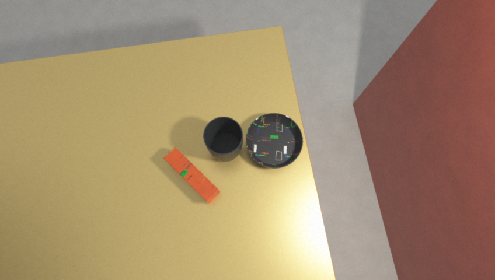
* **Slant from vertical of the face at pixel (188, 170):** 90 deg
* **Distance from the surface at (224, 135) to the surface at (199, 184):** 4.4in
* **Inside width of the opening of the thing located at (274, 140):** 4.1in
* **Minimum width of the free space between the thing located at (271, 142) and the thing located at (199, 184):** 3.3in
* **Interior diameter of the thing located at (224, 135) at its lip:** 2.5in
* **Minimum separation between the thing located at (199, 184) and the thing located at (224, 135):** 1.4in
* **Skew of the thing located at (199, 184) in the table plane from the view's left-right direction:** 44 deg
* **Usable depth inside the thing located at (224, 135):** 3.1in
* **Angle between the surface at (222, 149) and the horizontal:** 0 deg
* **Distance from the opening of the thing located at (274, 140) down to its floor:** 0.9in
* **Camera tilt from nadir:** 16 deg
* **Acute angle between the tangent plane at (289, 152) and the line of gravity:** 89 deg
